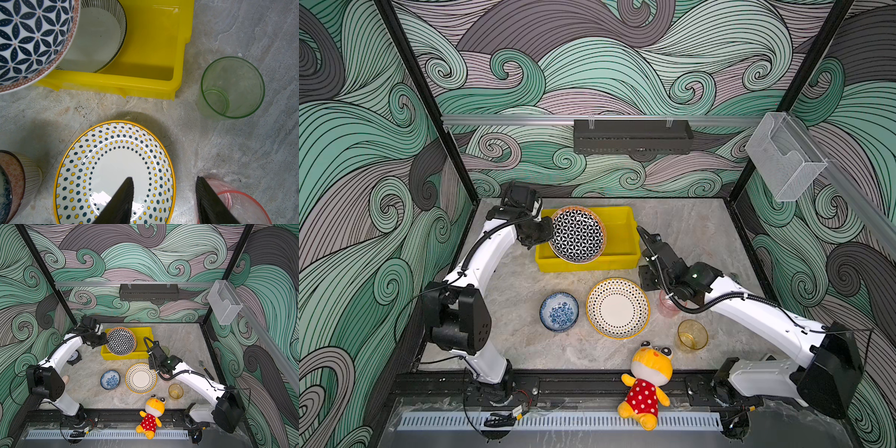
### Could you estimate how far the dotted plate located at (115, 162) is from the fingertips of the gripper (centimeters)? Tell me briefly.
Around 17.9 cm, I'd say.

